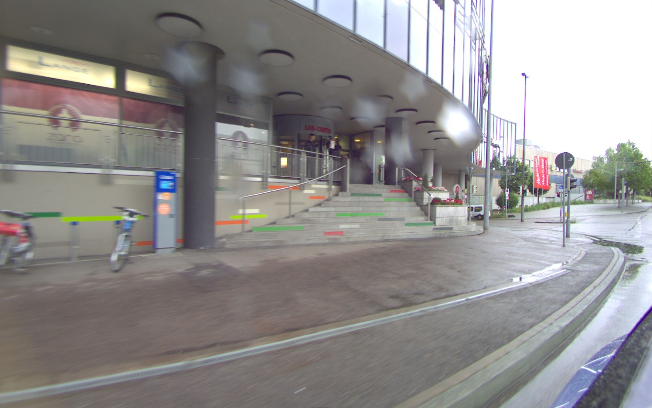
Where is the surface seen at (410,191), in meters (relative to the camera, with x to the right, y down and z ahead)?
(3.85, -0.36, 14.58)

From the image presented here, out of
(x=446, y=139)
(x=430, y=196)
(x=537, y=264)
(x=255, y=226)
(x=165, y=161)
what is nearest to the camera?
(x=537, y=264)

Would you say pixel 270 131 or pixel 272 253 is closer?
pixel 272 253

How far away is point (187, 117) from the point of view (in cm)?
838

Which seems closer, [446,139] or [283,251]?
[283,251]

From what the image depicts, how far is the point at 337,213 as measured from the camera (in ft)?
37.8

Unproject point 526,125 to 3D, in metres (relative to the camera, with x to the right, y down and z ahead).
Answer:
(18.20, -6.33, 30.01)

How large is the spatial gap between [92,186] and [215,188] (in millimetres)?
2706

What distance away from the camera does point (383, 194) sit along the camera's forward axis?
13766mm

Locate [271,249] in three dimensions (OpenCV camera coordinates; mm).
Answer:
(-1302, 1227, 8793)

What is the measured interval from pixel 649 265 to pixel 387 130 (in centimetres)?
1017

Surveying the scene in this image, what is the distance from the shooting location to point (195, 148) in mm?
8324

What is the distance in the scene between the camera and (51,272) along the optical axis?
5.88m

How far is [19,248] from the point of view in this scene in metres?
5.77

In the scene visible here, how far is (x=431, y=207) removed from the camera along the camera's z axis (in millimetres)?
13202

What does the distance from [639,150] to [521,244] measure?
55.1 metres

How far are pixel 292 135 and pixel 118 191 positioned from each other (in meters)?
9.49

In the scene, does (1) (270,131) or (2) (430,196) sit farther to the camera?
(1) (270,131)

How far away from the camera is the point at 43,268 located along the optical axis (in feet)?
20.2

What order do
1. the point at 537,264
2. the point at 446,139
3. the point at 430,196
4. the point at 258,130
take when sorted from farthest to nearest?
the point at 446,139, the point at 258,130, the point at 430,196, the point at 537,264

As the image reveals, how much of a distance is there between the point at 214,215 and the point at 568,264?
8.64m

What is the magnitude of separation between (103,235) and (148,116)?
4.04m

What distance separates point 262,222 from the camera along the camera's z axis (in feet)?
33.5
